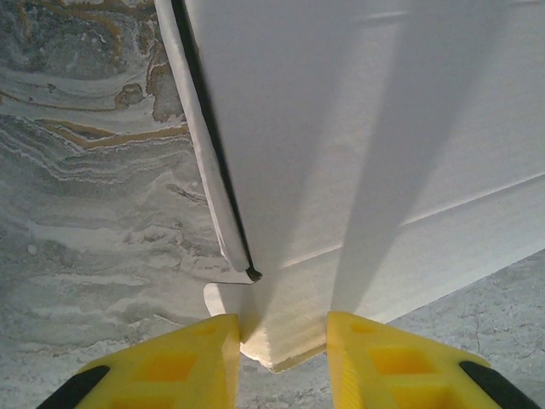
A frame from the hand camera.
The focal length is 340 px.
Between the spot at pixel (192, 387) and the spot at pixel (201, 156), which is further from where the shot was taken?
The spot at pixel (201, 156).
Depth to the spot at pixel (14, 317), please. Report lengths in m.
Its depth is about 0.101 meters.
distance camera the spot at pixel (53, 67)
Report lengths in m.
That's 0.102 meters.
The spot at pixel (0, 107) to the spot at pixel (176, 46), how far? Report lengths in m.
0.056 meters or so.
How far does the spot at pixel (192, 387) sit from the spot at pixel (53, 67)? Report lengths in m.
About 0.102 meters.
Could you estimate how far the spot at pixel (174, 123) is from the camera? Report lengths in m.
Its depth is about 0.114 meters.
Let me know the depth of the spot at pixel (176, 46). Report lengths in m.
Maybe 0.109 meters.
